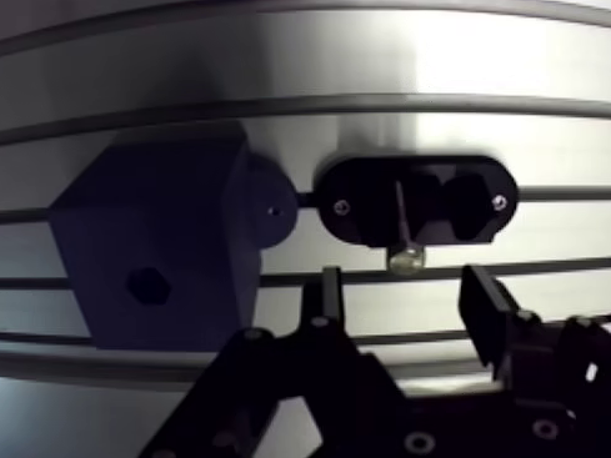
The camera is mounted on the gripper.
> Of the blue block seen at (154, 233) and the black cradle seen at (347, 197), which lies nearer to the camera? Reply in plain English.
Checking the blue block seen at (154, 233) against the black cradle seen at (347, 197), the one with less depth is the blue block.
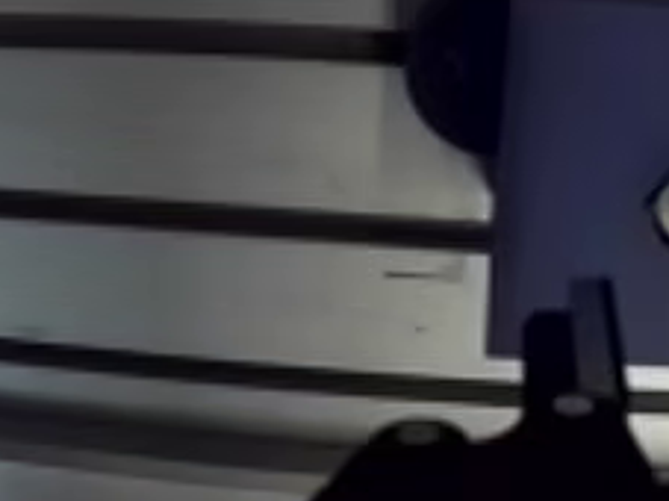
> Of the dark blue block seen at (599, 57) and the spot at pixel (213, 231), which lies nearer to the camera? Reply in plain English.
Checking the dark blue block seen at (599, 57) against the spot at pixel (213, 231), the one with less depth is the dark blue block seen at (599, 57).
